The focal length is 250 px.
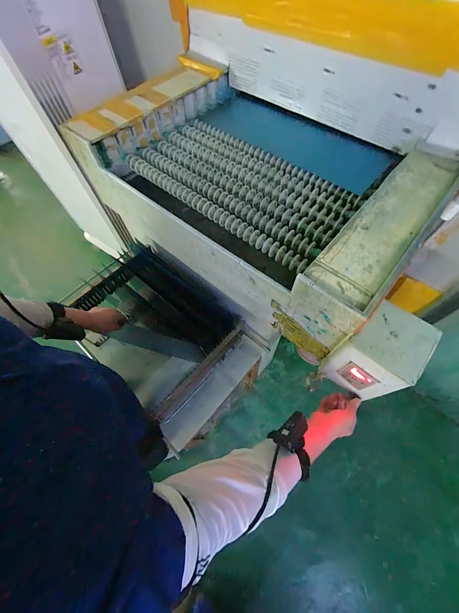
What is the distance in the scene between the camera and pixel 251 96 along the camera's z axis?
913mm

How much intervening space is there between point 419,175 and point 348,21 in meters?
0.420

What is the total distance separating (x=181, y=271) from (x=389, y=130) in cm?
73.8

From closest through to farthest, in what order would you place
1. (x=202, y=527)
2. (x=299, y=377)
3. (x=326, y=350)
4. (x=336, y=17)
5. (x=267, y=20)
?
(x=202, y=527)
(x=326, y=350)
(x=336, y=17)
(x=267, y=20)
(x=299, y=377)

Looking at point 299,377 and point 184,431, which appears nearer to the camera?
point 184,431

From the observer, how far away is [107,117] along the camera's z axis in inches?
29.89

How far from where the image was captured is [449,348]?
43.88 inches

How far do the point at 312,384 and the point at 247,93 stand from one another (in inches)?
42.25

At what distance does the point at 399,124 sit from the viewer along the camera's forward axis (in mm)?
675

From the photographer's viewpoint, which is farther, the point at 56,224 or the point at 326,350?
the point at 56,224

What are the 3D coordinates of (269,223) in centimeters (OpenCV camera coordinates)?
(10.2, -20.6, 63.2)

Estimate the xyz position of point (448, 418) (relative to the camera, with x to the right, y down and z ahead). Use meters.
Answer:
(1.208, 0.620, 1.317)

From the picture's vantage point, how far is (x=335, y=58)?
0.696m

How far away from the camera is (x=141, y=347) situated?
3.329 feet

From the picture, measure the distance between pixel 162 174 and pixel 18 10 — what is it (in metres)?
0.665

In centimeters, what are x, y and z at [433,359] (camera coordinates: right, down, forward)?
(103.8, 27.5, 122.6)

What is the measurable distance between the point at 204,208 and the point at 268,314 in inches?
13.10

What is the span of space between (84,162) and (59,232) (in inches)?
60.02

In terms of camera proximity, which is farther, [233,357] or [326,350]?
[233,357]

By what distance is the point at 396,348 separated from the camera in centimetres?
45.3

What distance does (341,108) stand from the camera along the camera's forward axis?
752mm

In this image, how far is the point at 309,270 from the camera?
0.478 m

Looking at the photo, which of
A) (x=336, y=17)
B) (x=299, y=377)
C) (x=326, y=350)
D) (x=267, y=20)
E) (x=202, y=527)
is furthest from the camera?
(x=299, y=377)
